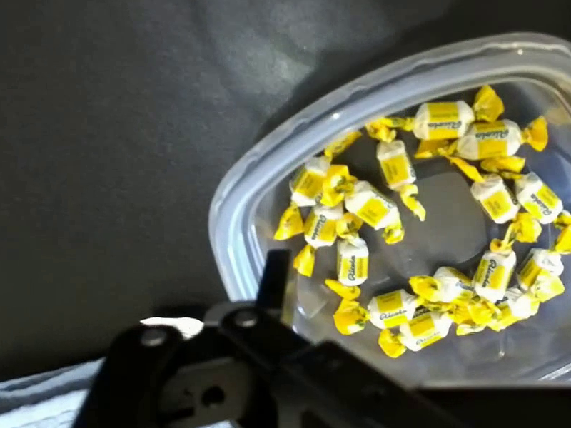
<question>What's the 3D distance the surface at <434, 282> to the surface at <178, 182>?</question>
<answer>The straight-line distance between the surface at <434, 282> and the surface at <178, 182> is 0.135 meters.</answer>
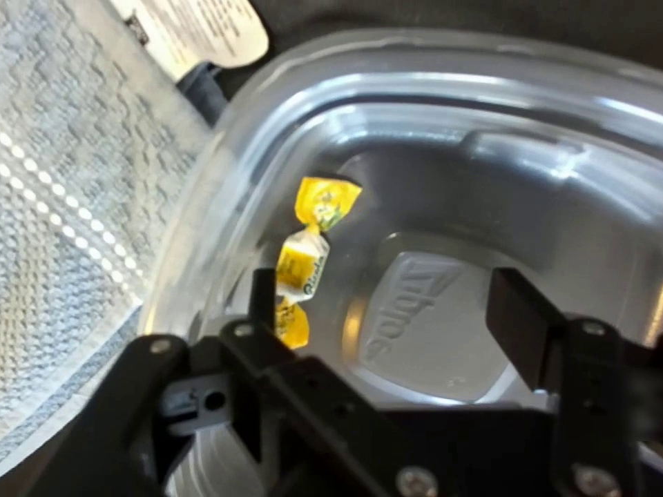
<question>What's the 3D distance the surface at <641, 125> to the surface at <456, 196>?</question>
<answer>The straight-line distance between the surface at <641, 125> and the surface at <456, 196> is 0.049 meters.</answer>
